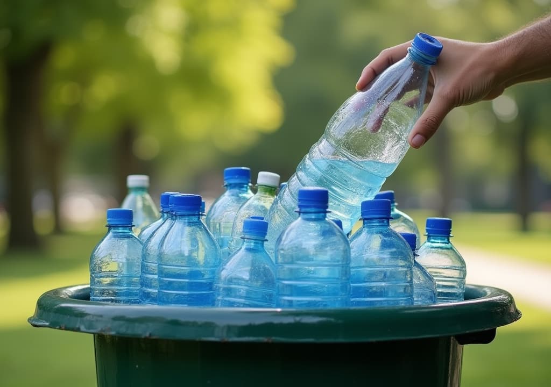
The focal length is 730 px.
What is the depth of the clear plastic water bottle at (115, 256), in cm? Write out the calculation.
Edge pixels: (119, 208), (112, 302)
True span ≈ 28.7 cm
Span in the image = √((119 − 112)² + (302 − 208)²) = 94 px
Distance from the camera = focal length × true span / span in the image = 730 × 28.7 / 94 = 222.9 cm
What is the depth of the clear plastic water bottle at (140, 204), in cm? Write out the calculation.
Edge pixels: (129, 175), (144, 227)
True span ≈ 23.4 cm
Span in the image = √((144 − 129)² + (227 − 175)²) = 54 px
Distance from the camera = focal length × true span / span in the image = 730 × 23.4 / 54 = 316.3 cm
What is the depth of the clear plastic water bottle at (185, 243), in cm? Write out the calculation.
Edge pixels: (189, 194), (189, 306)
True span ≈ 31.4 cm
Span in the image = 306 − 194 = 112 px
Distance from the camera = focal length × true span / span in the image = 730 × 31.4 / 112 = 204.7 cm
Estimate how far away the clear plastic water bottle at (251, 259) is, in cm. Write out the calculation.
Edge pixels: (245, 219), (245, 307)
True span ≈ 23.1 cm
Span in the image = 307 − 219 = 88 px
Distance from the camera = focal length × true span / span in the image = 730 × 23.1 / 88 = 191.6 cm
